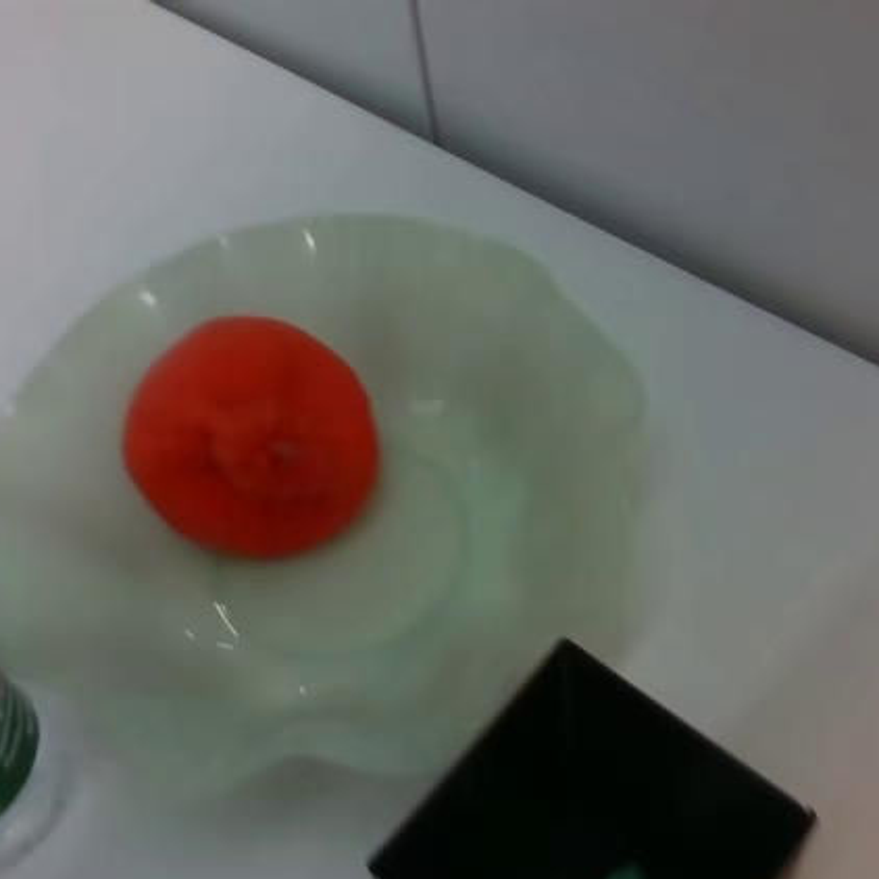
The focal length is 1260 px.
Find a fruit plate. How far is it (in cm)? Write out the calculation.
Position in the image: (365, 655)
Edges: (312, 217), (312, 755)
Size in the image = 755 − 217 = 538 px
Actual size ≈ 19.4 cm
Depth = focal length × actual size / size in the image = 1260 × 19.4 / 538 = 45.4 cm
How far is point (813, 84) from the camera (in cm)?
41.5
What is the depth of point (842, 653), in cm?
41.3
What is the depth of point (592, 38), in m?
0.465
